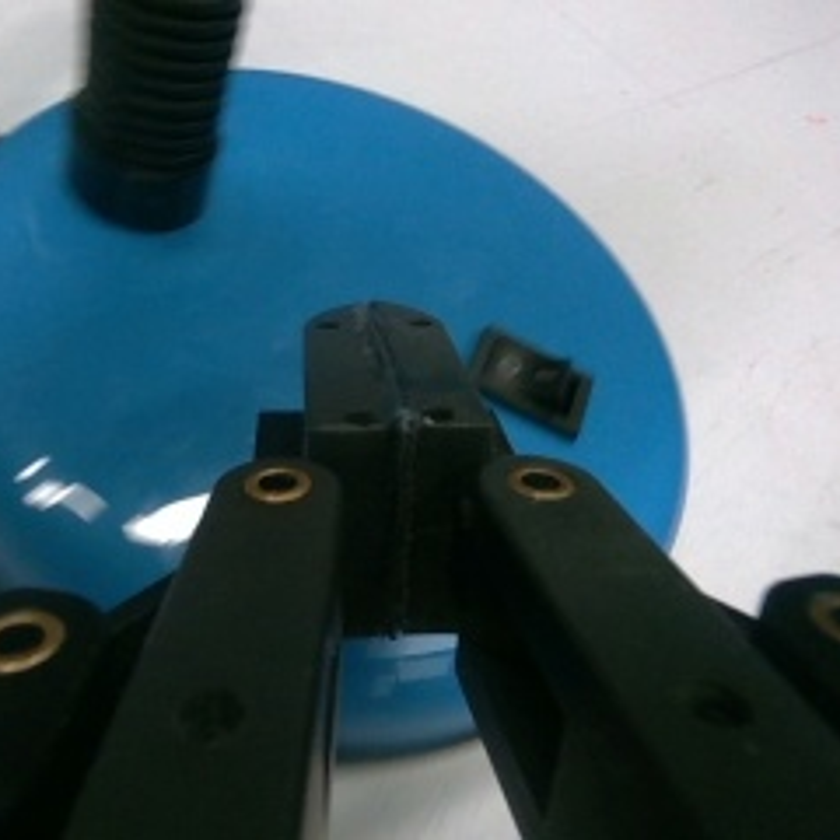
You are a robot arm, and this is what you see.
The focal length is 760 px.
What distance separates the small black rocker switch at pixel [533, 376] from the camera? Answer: The depth is 13.0 centimeters.
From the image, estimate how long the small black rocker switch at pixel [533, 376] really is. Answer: It comes to about 2.1 centimeters.
